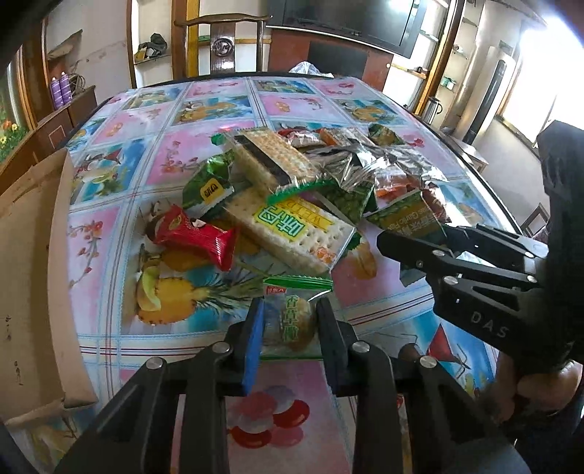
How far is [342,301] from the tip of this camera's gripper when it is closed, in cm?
3.8

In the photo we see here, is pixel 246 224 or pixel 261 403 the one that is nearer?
pixel 261 403

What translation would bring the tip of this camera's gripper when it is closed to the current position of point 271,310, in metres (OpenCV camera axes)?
(-0.010, -0.001, -0.017)

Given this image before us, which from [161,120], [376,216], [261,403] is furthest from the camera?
[161,120]

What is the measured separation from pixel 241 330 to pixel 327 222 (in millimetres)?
96

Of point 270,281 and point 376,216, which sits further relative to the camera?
point 376,216

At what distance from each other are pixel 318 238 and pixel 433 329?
0.115 meters

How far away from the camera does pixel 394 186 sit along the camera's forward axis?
21.5 cm

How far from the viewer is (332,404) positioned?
0.344 ft

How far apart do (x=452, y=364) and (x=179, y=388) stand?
0.180 meters

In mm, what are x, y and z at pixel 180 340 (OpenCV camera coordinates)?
(-67, 57, 115)

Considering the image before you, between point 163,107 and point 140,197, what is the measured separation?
27.7 centimetres

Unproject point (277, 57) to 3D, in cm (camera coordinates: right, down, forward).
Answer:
(-9.6, -130.1, 114.4)

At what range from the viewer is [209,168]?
151 mm

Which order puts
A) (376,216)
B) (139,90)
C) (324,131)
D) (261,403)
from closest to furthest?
1. (261,403)
2. (376,216)
3. (324,131)
4. (139,90)

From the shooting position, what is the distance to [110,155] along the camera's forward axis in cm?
21.5

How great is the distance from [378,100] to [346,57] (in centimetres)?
141.9

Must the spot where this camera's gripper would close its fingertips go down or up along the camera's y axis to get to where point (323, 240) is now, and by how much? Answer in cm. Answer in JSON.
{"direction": "up", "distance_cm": 3.8}

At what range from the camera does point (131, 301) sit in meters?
0.122

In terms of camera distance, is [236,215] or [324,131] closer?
[236,215]

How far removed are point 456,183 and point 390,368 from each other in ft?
1.060

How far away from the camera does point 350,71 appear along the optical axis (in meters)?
1.359

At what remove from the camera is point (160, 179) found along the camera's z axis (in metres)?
0.193

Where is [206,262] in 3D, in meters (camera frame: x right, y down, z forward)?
(-0.059, 0.012, 0.149)

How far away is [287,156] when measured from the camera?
170 millimetres

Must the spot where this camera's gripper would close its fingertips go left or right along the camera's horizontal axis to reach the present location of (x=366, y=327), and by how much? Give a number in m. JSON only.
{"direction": "right", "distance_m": 0.050}

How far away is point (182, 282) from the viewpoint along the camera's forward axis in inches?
5.41
